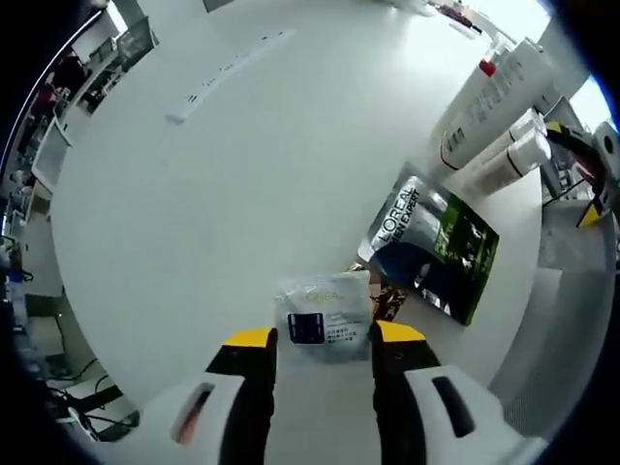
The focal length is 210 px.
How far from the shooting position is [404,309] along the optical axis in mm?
166

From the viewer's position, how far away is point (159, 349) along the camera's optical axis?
6.29 inches

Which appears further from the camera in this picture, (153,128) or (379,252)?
(153,128)

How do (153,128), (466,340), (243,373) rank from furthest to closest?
(153,128)
(466,340)
(243,373)

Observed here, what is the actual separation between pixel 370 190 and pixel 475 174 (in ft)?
0.502

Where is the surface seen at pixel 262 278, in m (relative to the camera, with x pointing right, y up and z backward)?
(-0.046, -0.041, -0.175)

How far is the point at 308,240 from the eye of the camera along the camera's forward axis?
0.180 meters

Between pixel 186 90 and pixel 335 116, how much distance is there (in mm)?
259

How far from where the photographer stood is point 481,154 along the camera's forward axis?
7.74 inches

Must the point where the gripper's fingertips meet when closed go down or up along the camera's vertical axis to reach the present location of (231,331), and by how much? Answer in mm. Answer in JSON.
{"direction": "down", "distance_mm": 43}

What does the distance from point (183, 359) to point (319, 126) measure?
30.0cm

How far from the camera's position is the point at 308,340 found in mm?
112

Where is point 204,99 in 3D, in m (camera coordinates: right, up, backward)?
(-0.158, 0.194, -0.219)

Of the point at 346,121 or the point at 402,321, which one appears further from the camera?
the point at 346,121

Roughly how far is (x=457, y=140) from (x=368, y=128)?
102mm

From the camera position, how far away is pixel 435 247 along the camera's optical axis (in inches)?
6.79

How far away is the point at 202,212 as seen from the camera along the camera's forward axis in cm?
18.7

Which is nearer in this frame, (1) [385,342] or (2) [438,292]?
(1) [385,342]

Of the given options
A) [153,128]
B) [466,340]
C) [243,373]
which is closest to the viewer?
[243,373]

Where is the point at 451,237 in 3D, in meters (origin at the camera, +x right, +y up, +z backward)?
(0.141, -0.005, -0.175)

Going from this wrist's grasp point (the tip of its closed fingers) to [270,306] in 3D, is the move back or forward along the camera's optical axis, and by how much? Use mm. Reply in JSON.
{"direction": "forward", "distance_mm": 46}

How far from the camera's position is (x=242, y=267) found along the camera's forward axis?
0.579ft

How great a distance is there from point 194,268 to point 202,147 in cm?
13.9

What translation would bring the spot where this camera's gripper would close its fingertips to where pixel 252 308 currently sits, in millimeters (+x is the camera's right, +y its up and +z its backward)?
(-53, -18, -46)

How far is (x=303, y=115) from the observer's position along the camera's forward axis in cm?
20.5

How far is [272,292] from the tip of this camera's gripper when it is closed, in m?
0.059

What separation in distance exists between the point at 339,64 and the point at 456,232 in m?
0.278
